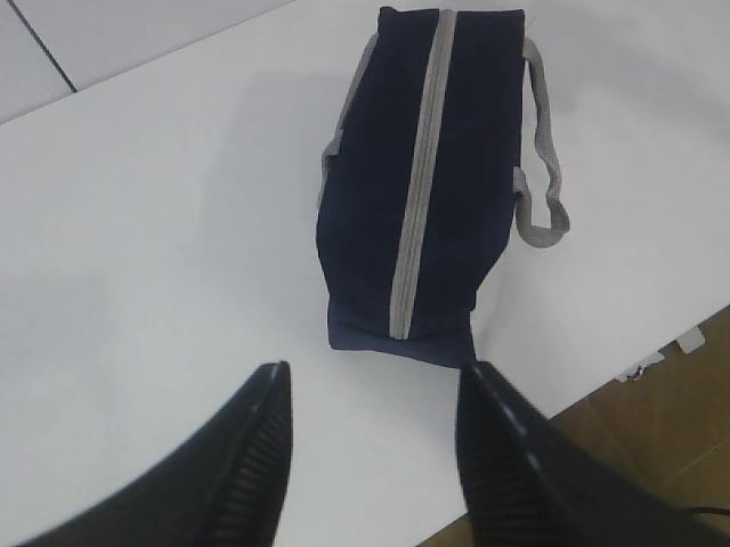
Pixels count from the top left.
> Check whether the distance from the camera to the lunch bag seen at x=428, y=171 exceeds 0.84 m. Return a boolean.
False
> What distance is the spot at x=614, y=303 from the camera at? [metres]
I'd say 0.52 m.
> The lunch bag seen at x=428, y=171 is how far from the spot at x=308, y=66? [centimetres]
roughly 38 cm
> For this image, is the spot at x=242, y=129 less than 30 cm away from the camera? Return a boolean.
False
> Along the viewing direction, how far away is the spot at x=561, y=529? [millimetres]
I'd estimate 64 mm.
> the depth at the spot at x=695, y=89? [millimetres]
Close to 629 mm.
